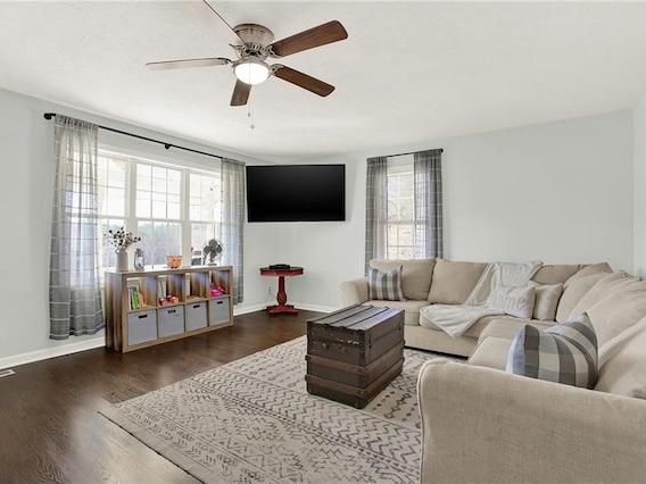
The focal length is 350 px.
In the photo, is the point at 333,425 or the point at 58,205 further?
the point at 58,205

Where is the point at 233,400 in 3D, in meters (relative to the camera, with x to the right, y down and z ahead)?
(-0.63, 1.11, 2.43)

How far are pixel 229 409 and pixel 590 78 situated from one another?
12.2 ft

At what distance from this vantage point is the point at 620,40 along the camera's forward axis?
91.5 inches

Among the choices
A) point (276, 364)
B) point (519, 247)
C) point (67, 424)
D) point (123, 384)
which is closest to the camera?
point (67, 424)

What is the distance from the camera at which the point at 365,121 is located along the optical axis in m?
3.90

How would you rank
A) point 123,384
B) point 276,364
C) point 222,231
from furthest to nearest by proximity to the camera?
1. point 222,231
2. point 276,364
3. point 123,384

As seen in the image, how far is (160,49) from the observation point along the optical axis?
2373 mm

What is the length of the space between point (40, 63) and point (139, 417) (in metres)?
2.65

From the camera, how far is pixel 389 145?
4967 mm

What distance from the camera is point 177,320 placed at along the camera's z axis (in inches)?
156

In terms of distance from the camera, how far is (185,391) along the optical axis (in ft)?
8.36

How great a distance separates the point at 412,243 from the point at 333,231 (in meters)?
1.26

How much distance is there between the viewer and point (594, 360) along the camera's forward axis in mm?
1293

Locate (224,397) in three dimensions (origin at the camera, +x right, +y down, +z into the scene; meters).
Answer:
(-0.70, 1.11, 2.47)

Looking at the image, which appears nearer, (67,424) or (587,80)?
(67,424)

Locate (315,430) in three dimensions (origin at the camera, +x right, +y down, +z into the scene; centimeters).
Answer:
(-5, 111, 207)

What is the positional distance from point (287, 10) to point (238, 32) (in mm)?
336

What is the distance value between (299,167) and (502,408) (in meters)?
4.43

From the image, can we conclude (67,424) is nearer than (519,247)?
Yes

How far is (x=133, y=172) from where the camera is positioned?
4034 millimetres

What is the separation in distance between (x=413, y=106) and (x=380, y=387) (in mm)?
2597

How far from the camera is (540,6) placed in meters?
1.97
